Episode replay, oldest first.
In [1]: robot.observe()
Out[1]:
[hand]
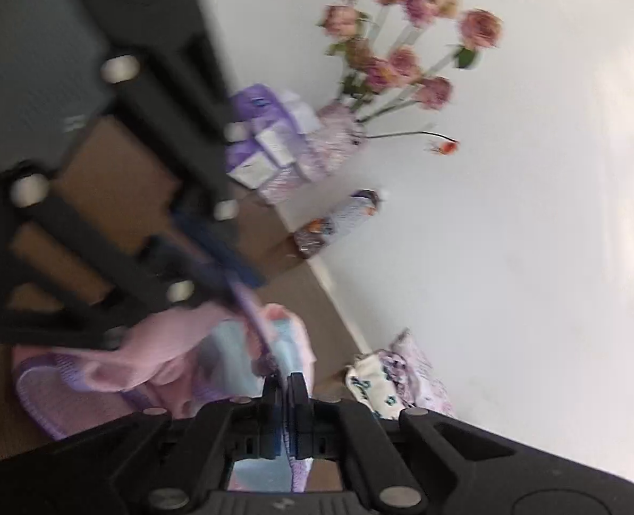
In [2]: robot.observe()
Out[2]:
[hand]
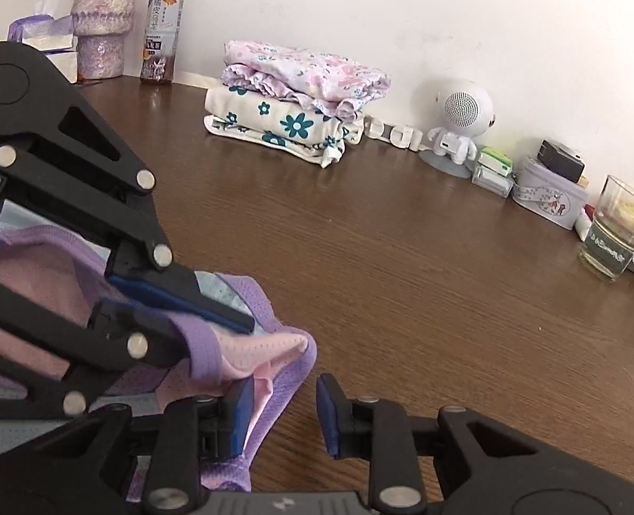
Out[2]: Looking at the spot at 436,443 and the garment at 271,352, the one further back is the garment at 271,352.
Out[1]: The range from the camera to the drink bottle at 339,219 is 77cm.
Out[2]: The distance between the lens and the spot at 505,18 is 46cm.
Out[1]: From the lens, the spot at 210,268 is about 13cm away.
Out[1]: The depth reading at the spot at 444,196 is 79cm.
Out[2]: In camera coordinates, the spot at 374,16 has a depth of 53cm.
